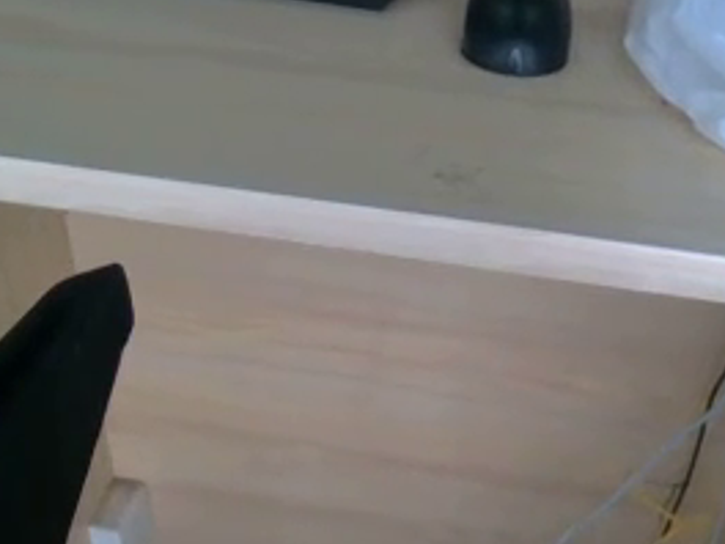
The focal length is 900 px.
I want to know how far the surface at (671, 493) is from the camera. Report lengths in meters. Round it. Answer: about 0.92 meters
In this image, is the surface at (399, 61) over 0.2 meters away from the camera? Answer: yes
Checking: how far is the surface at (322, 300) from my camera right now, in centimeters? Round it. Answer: about 88 centimeters
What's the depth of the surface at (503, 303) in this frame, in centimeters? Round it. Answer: about 84 centimeters
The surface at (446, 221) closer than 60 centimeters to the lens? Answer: yes
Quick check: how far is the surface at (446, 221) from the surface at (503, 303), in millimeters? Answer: about 548 millimeters
